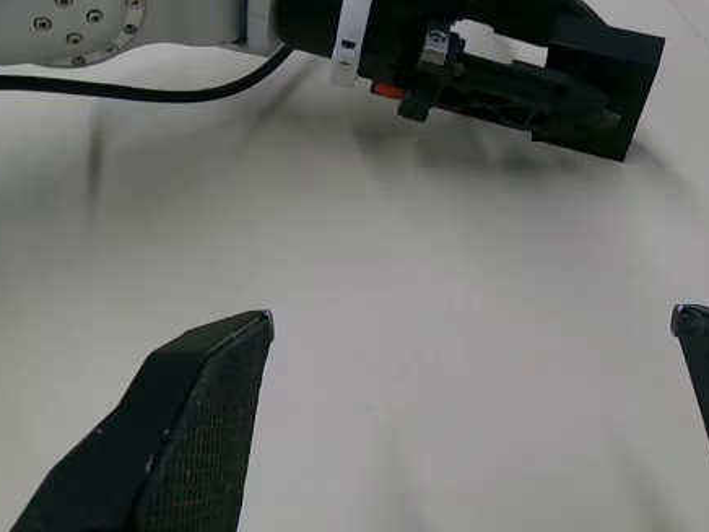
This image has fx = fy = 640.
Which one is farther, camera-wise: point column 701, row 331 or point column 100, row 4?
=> Point column 100, row 4
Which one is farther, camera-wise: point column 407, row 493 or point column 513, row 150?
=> Point column 513, row 150
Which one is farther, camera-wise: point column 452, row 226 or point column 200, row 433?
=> Point column 452, row 226
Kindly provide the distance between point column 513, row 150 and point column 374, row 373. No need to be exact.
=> 12 cm
